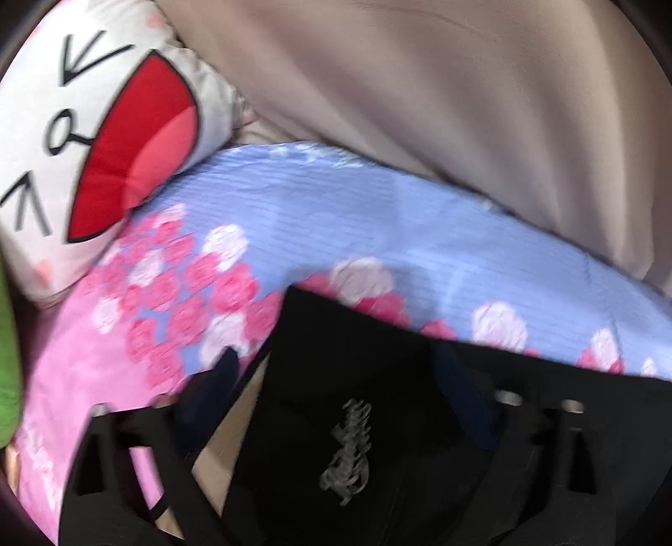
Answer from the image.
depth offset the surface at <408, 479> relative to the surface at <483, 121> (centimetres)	-2.4
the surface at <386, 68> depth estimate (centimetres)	10.5
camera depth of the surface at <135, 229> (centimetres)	20.0
